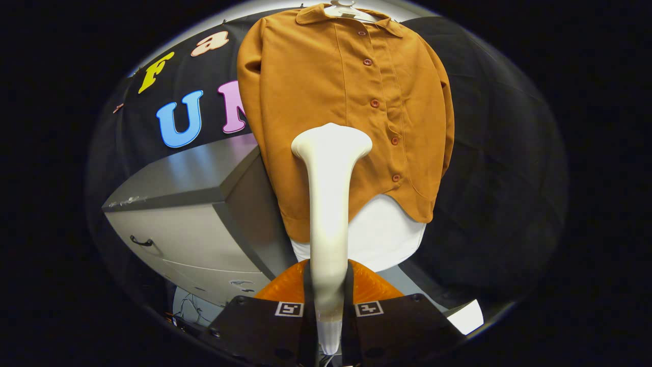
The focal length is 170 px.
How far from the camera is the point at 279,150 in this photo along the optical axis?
240 millimetres

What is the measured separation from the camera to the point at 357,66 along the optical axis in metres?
0.20

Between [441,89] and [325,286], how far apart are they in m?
0.42

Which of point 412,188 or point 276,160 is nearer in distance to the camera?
point 276,160

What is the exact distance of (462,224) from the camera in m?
0.57

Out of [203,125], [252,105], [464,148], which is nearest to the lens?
[252,105]

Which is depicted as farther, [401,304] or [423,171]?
[423,171]

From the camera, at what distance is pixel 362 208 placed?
321mm

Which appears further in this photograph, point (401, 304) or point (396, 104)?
point (396, 104)

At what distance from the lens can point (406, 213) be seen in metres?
0.35

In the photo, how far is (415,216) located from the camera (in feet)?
1.10

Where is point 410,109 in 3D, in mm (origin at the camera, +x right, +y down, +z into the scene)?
(151, -172, 248)

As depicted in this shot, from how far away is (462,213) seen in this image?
56.9 cm

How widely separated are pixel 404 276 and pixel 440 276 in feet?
0.94

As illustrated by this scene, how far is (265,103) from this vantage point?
8.29 inches

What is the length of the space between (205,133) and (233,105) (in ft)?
0.69

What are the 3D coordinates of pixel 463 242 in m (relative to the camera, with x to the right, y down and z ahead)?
(0.641, 0.283, 0.558)

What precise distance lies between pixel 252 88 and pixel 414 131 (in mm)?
298

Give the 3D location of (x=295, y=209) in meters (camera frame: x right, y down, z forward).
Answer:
(-0.061, 0.041, 0.298)

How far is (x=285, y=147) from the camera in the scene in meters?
0.24

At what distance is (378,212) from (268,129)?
10.82 inches

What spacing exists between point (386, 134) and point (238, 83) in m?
0.28

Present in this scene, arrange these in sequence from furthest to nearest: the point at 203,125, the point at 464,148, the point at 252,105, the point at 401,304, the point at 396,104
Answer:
the point at 203,125 > the point at 464,148 > the point at 396,104 > the point at 252,105 > the point at 401,304
